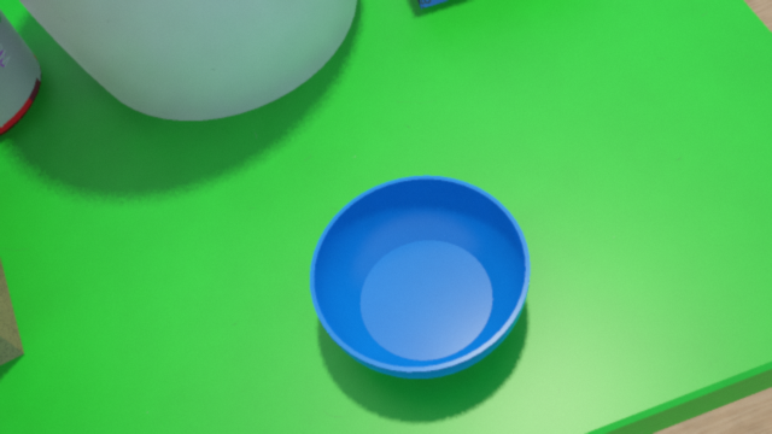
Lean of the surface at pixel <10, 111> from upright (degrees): 0 degrees
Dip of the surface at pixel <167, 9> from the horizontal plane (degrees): 86 degrees
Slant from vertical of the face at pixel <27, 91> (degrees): 0 degrees
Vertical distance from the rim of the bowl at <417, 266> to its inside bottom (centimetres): 2.6 cm
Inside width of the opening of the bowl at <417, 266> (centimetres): 7.9 cm
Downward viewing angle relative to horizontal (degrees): 57 degrees
